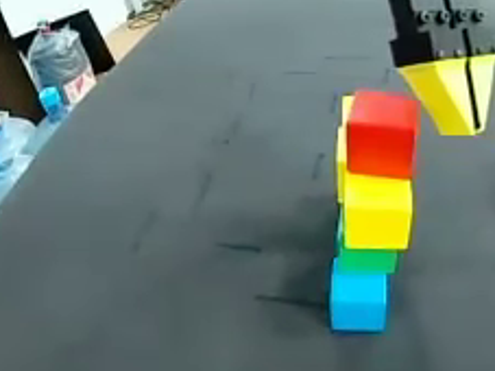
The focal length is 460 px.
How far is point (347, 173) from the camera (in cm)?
20.9
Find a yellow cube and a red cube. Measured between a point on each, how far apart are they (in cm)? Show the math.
Yellow cube: at (378, 206), depth ≈ 20.2 cm
Red cube: at (382, 125), depth ≈ 19.0 cm
Difference across the image ≈ 3.4 cm
Depth difference = 20.2 - 19.0 = 1.2 cm
Total distance = √(difference across the image² + depth difference²) = √(3.4² + 1.2²) = 3.6 cm
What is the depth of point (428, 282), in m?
0.275
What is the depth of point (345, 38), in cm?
49.8
